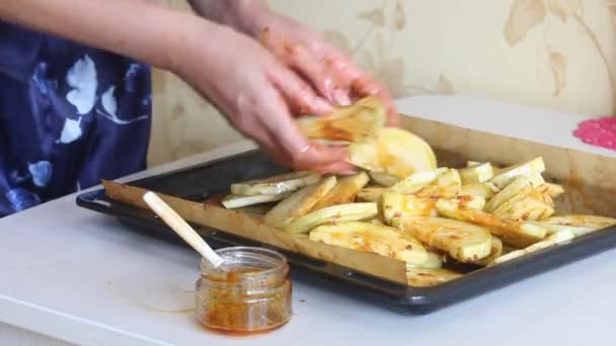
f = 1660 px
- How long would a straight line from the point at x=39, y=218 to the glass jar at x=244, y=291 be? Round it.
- That's roughly 0.3 meters.
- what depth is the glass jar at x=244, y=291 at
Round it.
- That's 1.2 meters.
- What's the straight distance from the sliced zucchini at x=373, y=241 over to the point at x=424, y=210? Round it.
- Around 0.1 meters.
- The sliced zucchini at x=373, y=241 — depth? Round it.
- 1.3 meters from the camera.
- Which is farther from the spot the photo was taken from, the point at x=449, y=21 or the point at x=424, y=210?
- My answer is the point at x=449, y=21.
